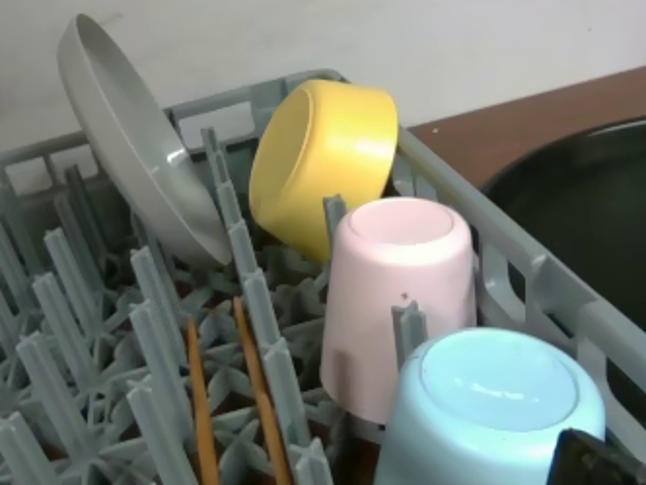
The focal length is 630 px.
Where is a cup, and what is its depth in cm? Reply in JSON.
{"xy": [403, 256], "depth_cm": 25.3}
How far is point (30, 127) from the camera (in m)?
0.589
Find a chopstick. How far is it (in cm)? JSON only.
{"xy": [209, 464], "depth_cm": 28.9}
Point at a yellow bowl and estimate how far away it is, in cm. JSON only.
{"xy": [329, 137], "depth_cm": 35.4}
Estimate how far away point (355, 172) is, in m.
0.352
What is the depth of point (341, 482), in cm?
28.5
